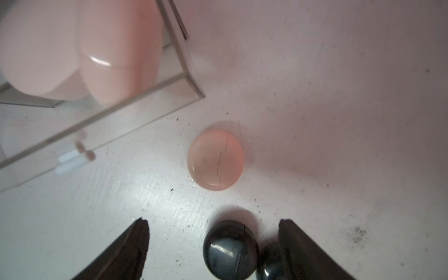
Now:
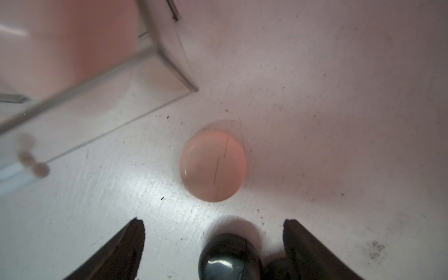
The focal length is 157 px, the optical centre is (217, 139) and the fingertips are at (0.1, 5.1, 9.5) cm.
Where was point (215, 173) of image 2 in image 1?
[218, 167]
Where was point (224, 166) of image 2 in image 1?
[225, 161]
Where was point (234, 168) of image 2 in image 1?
[234, 162]
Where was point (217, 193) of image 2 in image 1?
[219, 183]
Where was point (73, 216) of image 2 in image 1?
[93, 206]
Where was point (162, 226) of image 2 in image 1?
[171, 214]
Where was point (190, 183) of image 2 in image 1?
[196, 175]
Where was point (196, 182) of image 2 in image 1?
[202, 174]
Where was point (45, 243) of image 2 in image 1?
[68, 230]
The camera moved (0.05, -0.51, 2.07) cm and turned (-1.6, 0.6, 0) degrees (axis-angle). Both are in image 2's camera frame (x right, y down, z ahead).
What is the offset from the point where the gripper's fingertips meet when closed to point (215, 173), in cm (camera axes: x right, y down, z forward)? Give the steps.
Same point in image 1: (218, 167)
Lens distortion: small, but non-square pixels can throw off triangulation
Estimated depth ≈ 10.6 cm
Right of the camera ≈ -0.1 cm
Down from the camera ≈ 2.1 cm
Offset = (right, down, depth) − fingertips = (-0.1, 2.1, 10.6) − (0.1, 5.1, 9.5) = (-0.2, -3.0, 1.1) cm
Between the fingers? no
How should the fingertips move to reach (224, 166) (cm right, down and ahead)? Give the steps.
Same point in image 1: (225, 161)
Lens distortion: small, but non-square pixels can throw off triangulation
Estimated depth ≈ 10.5 cm
Right of the camera = (x − centre x) × depth / focal length = (224 − 217) × 10.5 / 157 = 0.5 cm
Down from the camera = (y − centre y) × depth / focal length = (166 − 139) × 10.5 / 157 = 1.8 cm
Offset = (right, down, depth) − fingertips = (0.5, 1.8, 10.5) − (0.1, 5.1, 9.5) = (0.4, -3.3, 1.0) cm
Between the fingers? no
